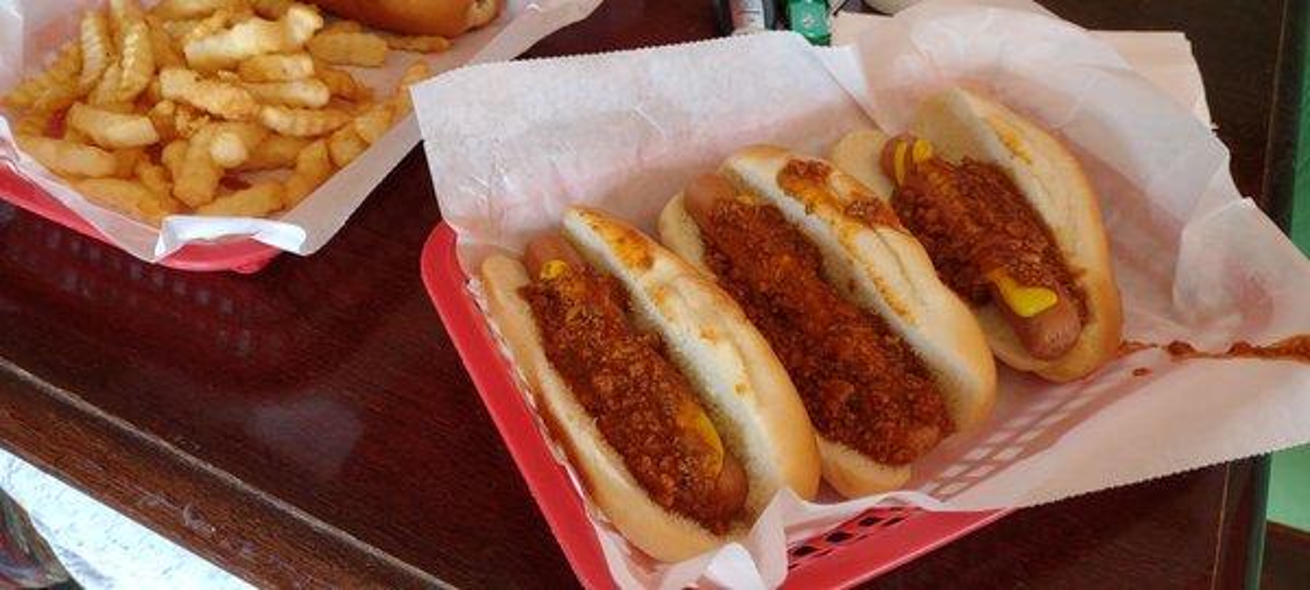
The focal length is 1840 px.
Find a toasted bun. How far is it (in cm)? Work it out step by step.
Pixel: (699, 357)
Opposite edges: (503, 256), (769, 497)
Apparent size = √((769 − 503)² + (497 − 256)²) = 359 px
Real size ≈ 13.8 cm
Depth = focal length × real size ÷ apparent size = 1840 × 13.8 ÷ 359 = 70.7 cm
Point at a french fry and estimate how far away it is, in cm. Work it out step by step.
Pixel: (125, 197)
Opposite edges: (77, 182), (171, 213)
Apparent size = √((171 − 77)² + (213 − 182)²) = 99 px
Real size ≈ 4.2 cm
Depth = focal length × real size ÷ apparent size = 1840 × 4.2 ÷ 99 = 78.1 cm
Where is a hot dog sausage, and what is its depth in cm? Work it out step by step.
Pixel: (634, 374)
Opposite edges: (533, 241), (725, 521)
Apparent size = √((725 − 533)² + (521 − 241)²) = 340 px
Real size ≈ 13.0 cm
Depth = focal length × real size ÷ apparent size = 1840 × 13.0 ÷ 340 = 70.4 cm
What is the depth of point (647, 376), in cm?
70.3
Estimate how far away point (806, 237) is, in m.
0.784
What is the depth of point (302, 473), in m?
0.717
